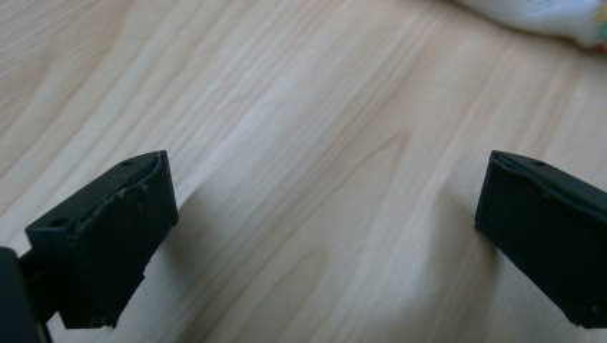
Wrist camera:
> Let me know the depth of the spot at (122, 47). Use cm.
Maybe 12.1 cm.
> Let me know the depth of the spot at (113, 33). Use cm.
Maybe 12.4 cm.
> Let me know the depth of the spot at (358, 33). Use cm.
Maybe 12.5 cm.
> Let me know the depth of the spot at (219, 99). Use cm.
Maybe 11.2 cm.
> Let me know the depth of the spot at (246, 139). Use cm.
Maybe 10.6 cm.
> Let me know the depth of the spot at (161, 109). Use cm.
Maybe 11.1 cm.
